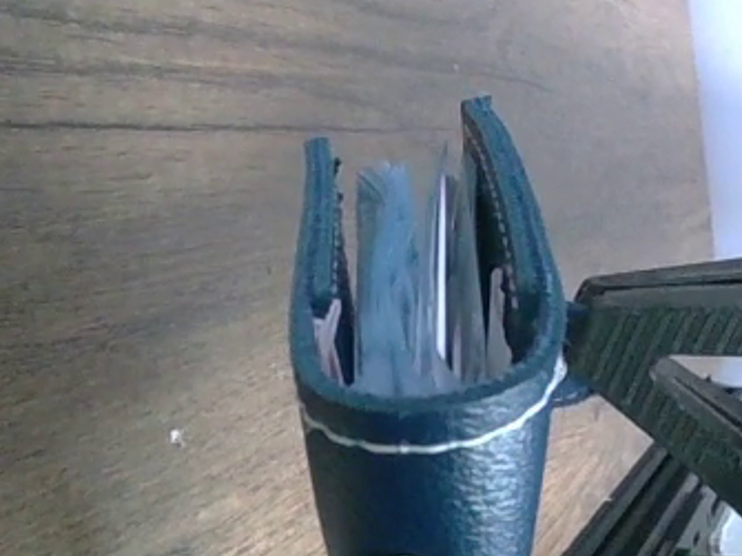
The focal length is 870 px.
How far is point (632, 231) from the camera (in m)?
0.482
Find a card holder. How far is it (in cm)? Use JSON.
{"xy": [426, 484], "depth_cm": 6.1}
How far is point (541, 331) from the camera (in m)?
0.067
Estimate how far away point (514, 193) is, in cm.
8.5
